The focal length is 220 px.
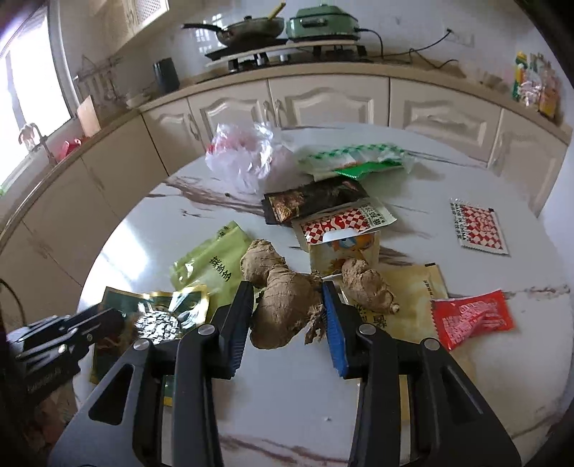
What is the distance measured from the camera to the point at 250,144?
0.769 ft

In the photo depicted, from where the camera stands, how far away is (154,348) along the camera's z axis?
0.212ft

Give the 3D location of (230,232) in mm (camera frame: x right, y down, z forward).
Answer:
(-49, 3, 195)

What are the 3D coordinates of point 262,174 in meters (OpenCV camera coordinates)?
(-0.023, -0.056, 0.222)

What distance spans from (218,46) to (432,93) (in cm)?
136.6

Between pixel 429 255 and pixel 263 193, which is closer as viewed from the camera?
pixel 429 255

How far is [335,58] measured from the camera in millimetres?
692

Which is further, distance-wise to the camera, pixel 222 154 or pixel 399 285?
pixel 222 154

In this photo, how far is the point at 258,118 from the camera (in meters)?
0.823

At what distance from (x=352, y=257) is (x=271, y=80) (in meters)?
0.782

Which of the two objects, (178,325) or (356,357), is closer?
(356,357)

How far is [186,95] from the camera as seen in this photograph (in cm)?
82.9

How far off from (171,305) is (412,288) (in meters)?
0.189

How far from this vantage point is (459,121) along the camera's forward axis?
0.509 metres

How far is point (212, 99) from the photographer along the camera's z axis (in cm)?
81.6

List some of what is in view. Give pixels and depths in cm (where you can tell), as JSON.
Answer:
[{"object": "stove", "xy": [280, 47], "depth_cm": 67.6}, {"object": "green striped bag", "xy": [355, 158], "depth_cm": 24.0}, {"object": "dark wrapper", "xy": [316, 201], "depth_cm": 20.6}, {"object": "pale green wrapper", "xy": [212, 262], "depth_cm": 17.9}, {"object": "crumpled plastic bag", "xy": [244, 155], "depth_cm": 22.7}, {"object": "red sachet", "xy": [470, 320]}]

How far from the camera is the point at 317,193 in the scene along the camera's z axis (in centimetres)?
21.2

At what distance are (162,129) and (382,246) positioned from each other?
131.9 centimetres
